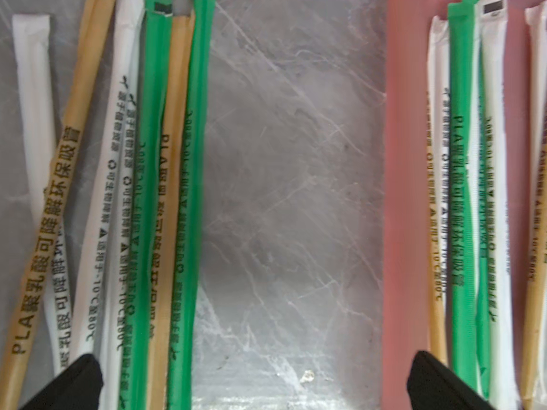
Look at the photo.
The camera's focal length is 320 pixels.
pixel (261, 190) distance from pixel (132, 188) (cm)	6
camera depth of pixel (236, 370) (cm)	16
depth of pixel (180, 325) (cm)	15
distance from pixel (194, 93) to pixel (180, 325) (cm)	11
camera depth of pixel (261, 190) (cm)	17
